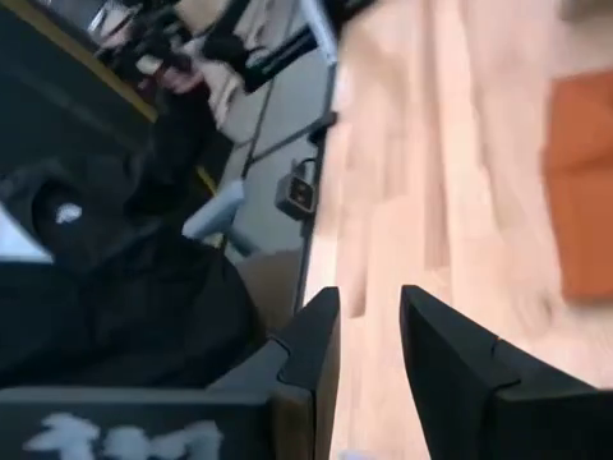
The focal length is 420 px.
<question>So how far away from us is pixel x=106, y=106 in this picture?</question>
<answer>Around 225.5 cm.</answer>
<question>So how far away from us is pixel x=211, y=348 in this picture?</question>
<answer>Around 63.0 cm.</answer>
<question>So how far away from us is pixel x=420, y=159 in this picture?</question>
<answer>Around 44.2 cm.</answer>
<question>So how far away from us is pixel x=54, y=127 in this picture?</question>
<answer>Around 205.7 cm.</answer>
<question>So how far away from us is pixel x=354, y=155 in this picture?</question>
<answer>Around 53.6 cm.</answer>
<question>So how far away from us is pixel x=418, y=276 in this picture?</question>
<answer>Around 37.2 cm.</answer>
